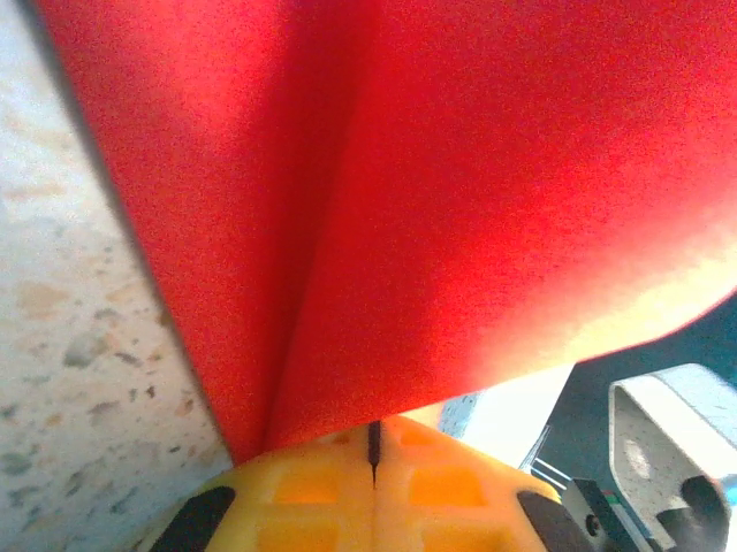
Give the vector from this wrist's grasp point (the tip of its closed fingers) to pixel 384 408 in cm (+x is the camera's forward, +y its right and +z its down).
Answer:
(-2.8, 0.1, -1.5)

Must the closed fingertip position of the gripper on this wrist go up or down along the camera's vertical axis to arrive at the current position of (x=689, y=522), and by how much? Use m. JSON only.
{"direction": "down", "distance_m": 0.023}

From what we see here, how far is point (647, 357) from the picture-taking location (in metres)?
0.608

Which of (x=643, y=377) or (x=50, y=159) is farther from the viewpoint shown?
(x=643, y=377)

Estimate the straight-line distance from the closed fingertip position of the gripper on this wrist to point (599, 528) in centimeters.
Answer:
10.1

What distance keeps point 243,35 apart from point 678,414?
119mm

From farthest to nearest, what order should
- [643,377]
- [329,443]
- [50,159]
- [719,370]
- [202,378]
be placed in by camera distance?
[719,370], [643,377], [329,443], [202,378], [50,159]

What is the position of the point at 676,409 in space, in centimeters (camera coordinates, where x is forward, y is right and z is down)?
(10.6, 7.3, 3.2)

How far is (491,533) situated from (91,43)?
6.5cm

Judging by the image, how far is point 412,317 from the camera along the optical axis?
0.199ft

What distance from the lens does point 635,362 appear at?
2.015 ft

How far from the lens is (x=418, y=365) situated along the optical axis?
63mm

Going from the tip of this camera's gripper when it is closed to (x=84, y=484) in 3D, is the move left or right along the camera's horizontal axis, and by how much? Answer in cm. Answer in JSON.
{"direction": "left", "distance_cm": 3.2}

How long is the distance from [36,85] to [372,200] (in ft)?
0.115

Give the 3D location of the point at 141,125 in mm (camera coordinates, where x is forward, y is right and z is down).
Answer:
(37, -19, -12)

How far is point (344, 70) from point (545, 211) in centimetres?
2.9

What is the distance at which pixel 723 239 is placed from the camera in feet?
0.182

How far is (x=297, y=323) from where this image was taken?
62mm

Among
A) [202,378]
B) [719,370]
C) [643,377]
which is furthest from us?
[719,370]

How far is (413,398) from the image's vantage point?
0.212 ft

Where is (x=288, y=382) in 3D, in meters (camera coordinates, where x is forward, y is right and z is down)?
(0.065, -0.012, 0.015)

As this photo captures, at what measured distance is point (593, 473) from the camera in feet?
2.112

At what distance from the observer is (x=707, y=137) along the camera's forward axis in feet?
0.170

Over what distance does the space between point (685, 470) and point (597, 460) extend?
64.2cm

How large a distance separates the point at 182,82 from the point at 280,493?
0.175ft

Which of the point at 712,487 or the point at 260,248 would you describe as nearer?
the point at 260,248

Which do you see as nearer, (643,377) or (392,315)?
(392,315)
